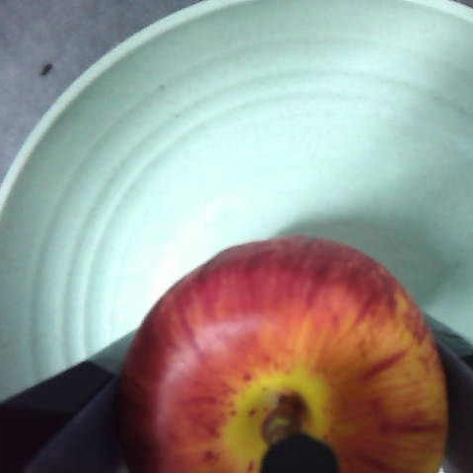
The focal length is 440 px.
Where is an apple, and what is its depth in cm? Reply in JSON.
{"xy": [285, 355], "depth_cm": 7.8}
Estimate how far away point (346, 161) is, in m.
0.138
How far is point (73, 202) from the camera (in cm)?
13.2
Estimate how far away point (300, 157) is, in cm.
13.9
